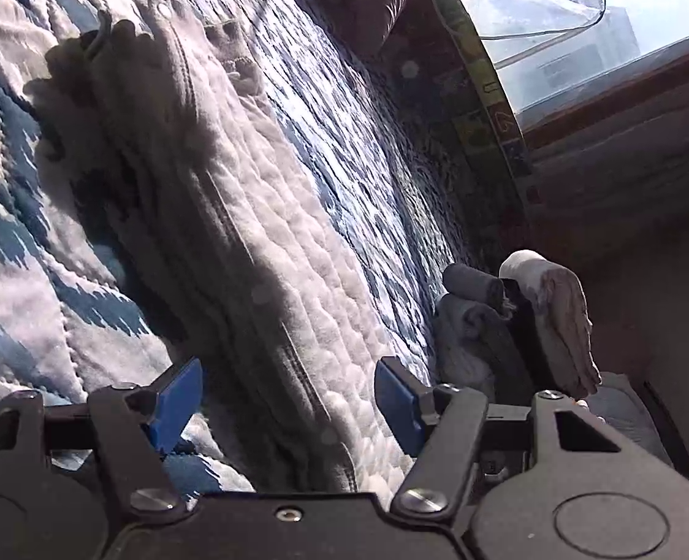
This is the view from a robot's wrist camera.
How far back from the lens is pixel (570, 179)? Round it. 1.8 m.
pixel (231, 233) further than 0.07 m from cam
True or false? True.
Please identify which of pixel (368, 70) and pixel (26, 410) is nearest the camera. Pixel (26, 410).
Can you tell how far pixel (604, 221) is from the camera? Round it. 1.8 m.
Estimate the distance from the camera to pixel (595, 234). Round it. 1.9 m.
Give an estimate of the distance between pixel (604, 221) and pixel (148, 467). Round it. 2.2 m.
For the log: distance between pixel (231, 233) and pixel (570, 179)? Round it. 1.9 m.
